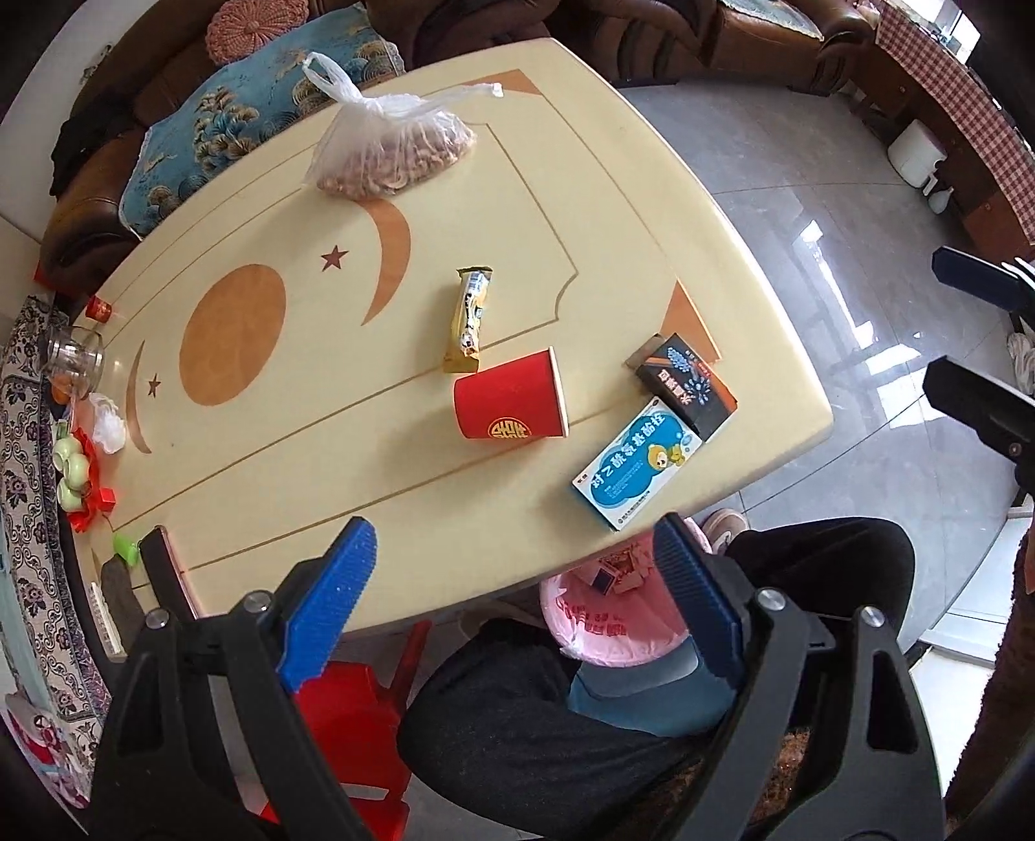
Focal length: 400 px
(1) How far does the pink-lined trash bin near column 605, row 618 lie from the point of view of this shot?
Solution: 61.8 cm
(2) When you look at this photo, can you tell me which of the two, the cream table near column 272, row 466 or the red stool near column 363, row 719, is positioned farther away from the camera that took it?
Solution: The red stool
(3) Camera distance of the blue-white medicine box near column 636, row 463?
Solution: 33.1 cm
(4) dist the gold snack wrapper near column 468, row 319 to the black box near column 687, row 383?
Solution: 20.9 cm
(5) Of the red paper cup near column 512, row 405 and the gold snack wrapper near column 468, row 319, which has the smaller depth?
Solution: The red paper cup
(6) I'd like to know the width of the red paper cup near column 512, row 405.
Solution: 6.3 cm
